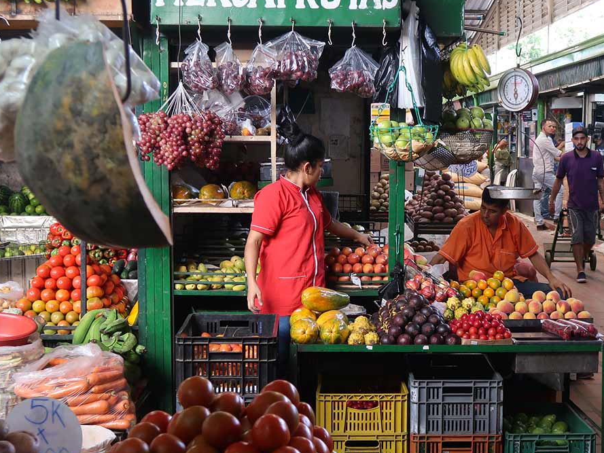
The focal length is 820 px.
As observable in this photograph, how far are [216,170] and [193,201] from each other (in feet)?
1.08

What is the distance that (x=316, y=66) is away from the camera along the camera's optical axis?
5065 millimetres

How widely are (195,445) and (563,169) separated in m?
9.06

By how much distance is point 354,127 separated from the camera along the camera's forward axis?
6.95m

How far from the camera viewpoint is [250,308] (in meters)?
4.86

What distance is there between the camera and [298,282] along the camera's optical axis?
500 cm

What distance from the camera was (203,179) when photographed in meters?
6.04

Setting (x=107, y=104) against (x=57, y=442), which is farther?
(x=57, y=442)

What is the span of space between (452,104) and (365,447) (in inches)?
101

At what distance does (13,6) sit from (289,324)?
2.47m

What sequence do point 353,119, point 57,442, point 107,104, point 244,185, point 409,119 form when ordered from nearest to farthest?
point 107,104 < point 57,442 < point 409,119 < point 244,185 < point 353,119

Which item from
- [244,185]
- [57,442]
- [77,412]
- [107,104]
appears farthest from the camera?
[244,185]

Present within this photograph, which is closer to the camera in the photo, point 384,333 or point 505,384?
point 384,333

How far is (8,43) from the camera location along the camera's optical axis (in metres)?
2.19

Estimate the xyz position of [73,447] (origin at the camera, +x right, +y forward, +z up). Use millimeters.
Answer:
(-709, 2607, -689)

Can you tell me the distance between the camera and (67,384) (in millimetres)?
4087

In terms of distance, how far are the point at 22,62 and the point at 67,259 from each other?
12.2 ft

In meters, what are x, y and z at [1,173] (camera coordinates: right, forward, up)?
(-2.44, 6.90, 0.43)

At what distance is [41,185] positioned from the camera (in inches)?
65.8

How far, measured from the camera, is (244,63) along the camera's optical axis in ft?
17.2

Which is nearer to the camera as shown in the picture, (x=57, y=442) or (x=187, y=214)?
(x=57, y=442)

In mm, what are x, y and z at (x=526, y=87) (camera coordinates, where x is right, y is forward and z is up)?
(1724, 6205, 1068)

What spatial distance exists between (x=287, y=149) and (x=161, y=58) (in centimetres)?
108
